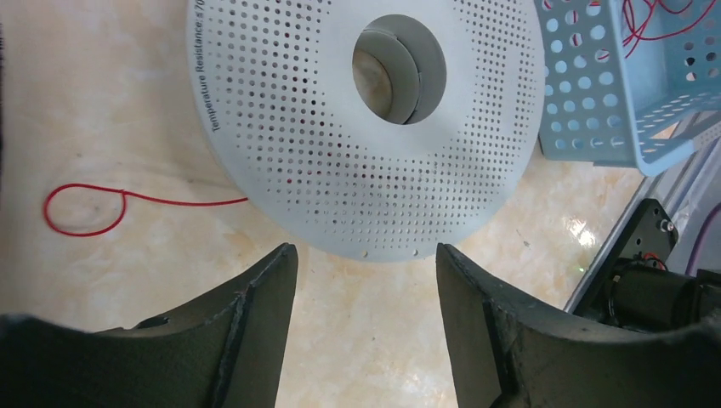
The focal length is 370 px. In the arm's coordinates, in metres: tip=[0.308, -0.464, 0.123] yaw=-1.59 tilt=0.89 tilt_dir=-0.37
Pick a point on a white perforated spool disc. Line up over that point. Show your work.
White perforated spool disc: pixel (366, 127)
Where the gripper would land: (339, 240)
Offset right in the image ~ 0.013 m
Offset up in the image ~ 0.055 m
Image right, in the arm's axes = (cos(yaw), sin(yaw)) = (cos(-1.59), sin(-1.59)) = (-0.019, -1.000)
Image up, in the arm's axes = (-sin(yaw), cos(yaw)) = (1.000, -0.019)
Move = offset right * image right + offset up * image up = 0.013 * (-0.019, -1.000) + 0.055 * (1.000, -0.019) = (0.055, -0.014) m
Goal = tip + move = (0.308, -0.464) + (0.055, -0.014) = (0.363, -0.478) m
Length of the move = sqrt(0.055**2 + (-0.014)**2) = 0.057 m
Lined up to begin with (within 0.02 m)? 0.057 >= 0.02, so no
